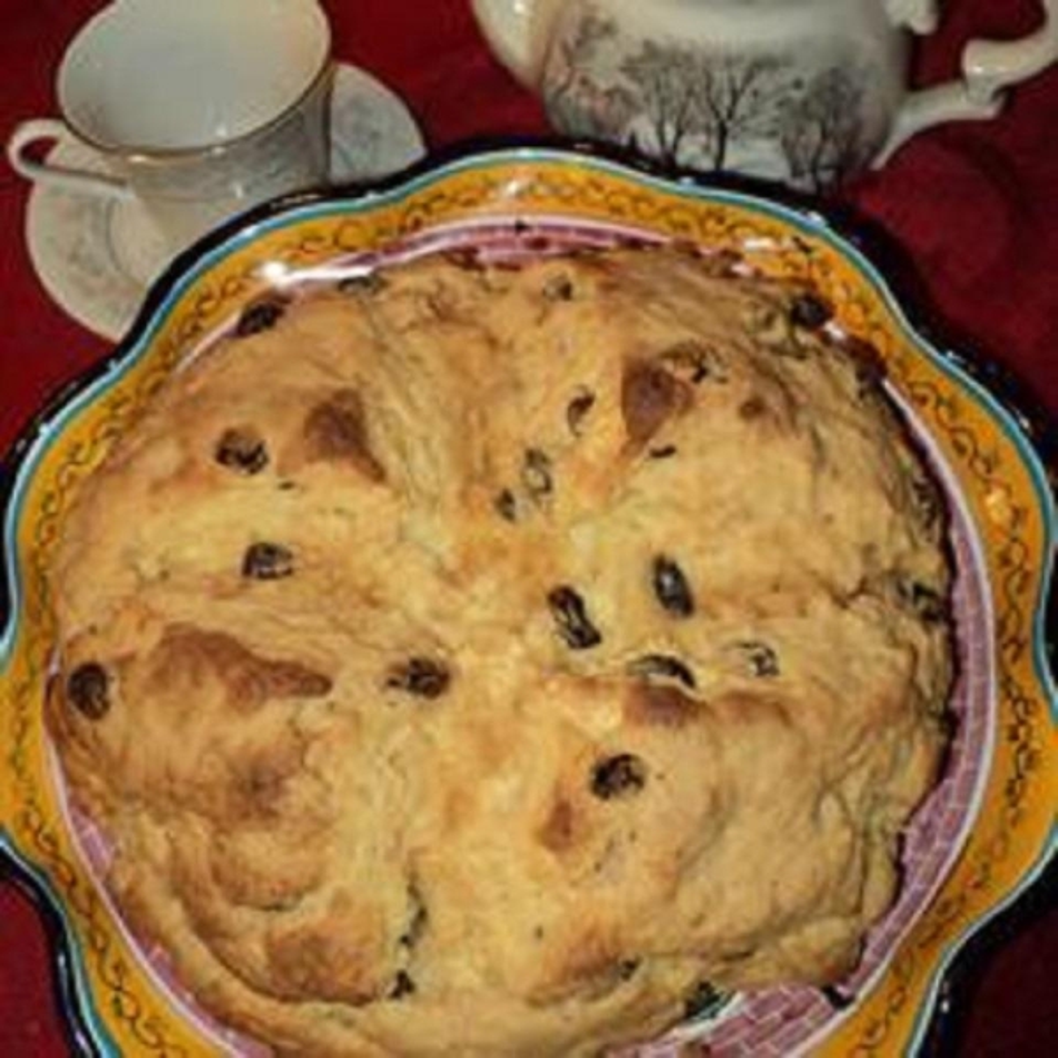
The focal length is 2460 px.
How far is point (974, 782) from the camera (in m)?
0.647
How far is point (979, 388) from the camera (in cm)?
67.6
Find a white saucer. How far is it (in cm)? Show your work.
Position in the image: (129, 242)
Edges: (37, 274), (408, 111)
Apparent size = sqrt((408 - 37)^2 + (274 - 111)^2) = 405 px
Real size ≈ 14.0 cm
Depth = focal length * real size / apparent size = 2460 * 14.0 / 405 = 85.0 cm
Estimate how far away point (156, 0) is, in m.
0.837
